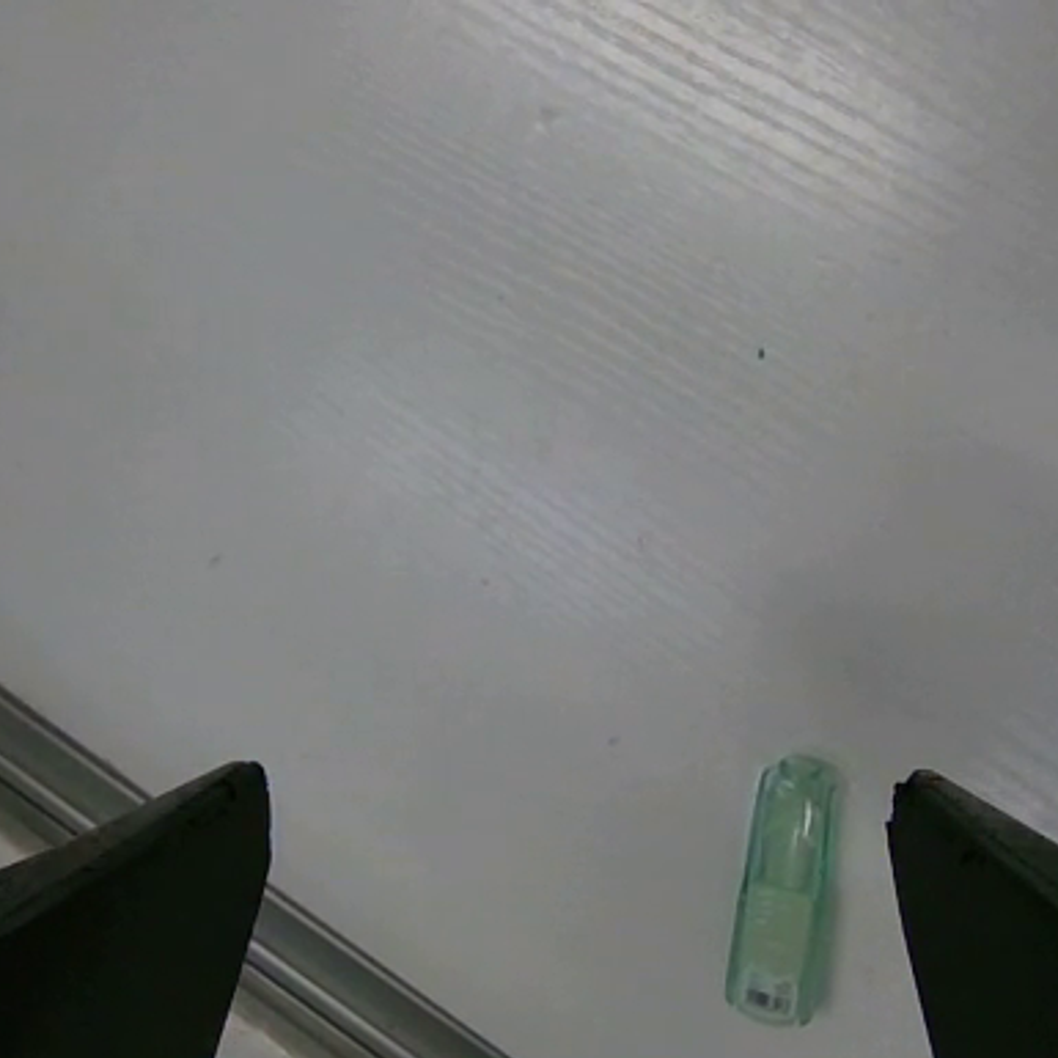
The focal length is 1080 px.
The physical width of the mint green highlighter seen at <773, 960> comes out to 0.9 inches.
